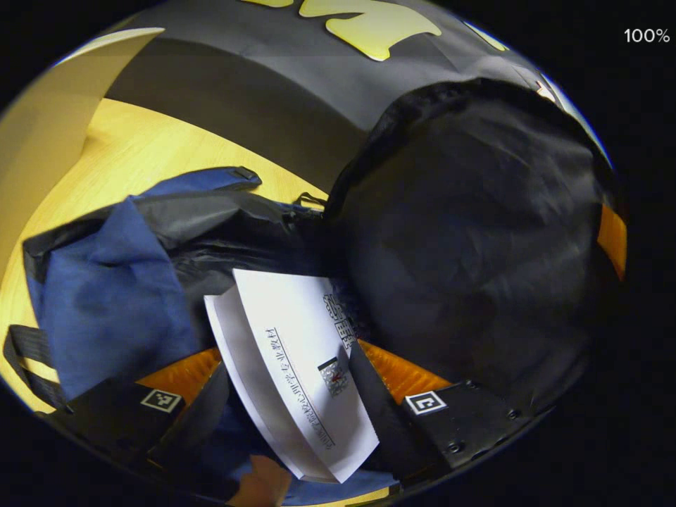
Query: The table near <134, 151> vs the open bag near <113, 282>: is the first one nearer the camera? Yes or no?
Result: no
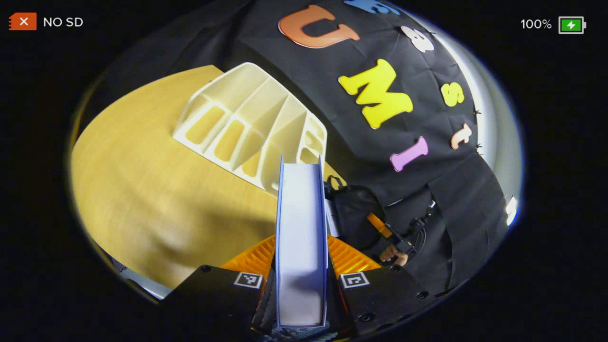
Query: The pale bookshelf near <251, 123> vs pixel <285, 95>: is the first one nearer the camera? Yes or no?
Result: no
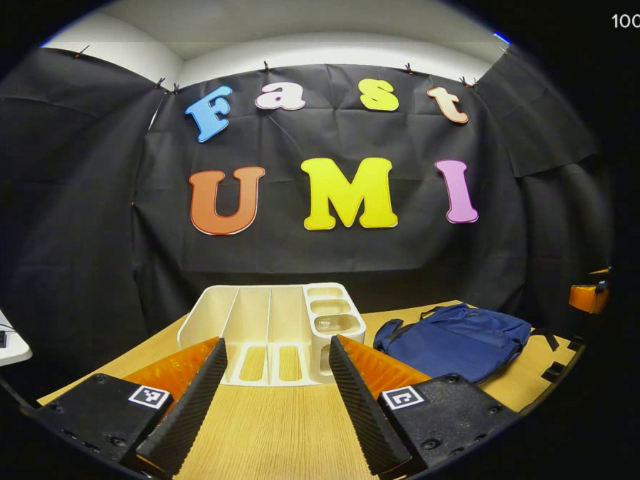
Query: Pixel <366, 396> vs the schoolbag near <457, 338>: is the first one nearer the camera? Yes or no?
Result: yes
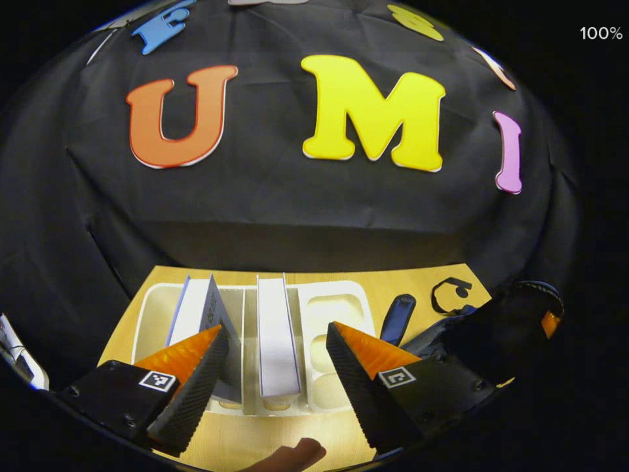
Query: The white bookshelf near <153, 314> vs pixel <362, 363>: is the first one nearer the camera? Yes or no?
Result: no
